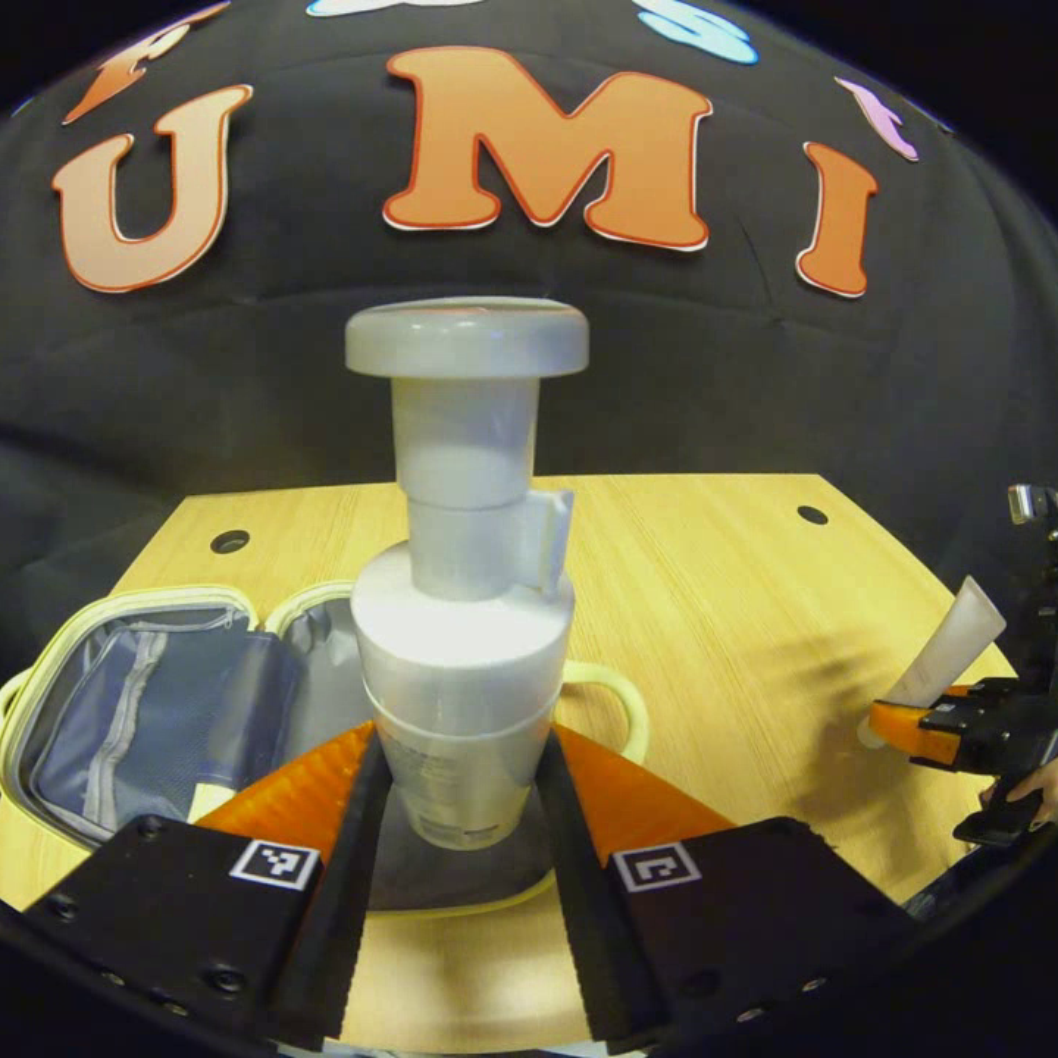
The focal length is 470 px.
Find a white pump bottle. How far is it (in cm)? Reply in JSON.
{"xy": [463, 592], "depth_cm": 8.7}
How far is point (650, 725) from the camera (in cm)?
34.3
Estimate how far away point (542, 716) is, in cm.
10.0
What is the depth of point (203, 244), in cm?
37.2
